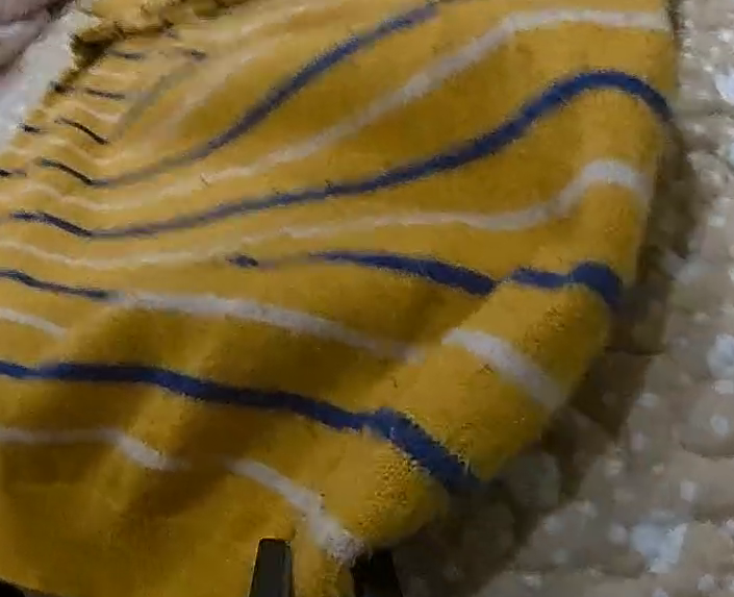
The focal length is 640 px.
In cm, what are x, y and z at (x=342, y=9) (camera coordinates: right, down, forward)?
(-0.8, -12.2, 25.1)

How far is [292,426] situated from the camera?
0.140 m

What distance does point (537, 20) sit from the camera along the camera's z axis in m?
0.165

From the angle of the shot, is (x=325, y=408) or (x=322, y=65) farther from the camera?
(x=322, y=65)

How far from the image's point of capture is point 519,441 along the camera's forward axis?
11.5 cm

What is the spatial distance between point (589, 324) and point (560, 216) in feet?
0.091

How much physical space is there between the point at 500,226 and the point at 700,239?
0.161ft

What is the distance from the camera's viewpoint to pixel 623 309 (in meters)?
0.138

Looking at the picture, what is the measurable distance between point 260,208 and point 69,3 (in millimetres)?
720

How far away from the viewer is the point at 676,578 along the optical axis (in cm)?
10.3

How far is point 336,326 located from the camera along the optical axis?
13.9cm

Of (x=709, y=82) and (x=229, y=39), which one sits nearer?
(x=709, y=82)

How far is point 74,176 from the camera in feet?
0.902

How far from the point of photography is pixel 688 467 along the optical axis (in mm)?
113

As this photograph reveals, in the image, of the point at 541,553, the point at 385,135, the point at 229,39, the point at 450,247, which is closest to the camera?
the point at 541,553

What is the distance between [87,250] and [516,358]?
0.505 ft

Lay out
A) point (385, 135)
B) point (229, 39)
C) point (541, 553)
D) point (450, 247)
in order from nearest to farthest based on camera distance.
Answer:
point (541, 553), point (450, 247), point (385, 135), point (229, 39)

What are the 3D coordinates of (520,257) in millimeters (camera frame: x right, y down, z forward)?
(33, -9, 135)

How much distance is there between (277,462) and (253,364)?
0.075 ft

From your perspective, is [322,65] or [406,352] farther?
[322,65]

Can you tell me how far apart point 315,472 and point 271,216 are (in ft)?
0.251

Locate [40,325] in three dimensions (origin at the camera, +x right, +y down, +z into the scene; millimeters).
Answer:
(-96, 6, 172)

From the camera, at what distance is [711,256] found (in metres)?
0.134
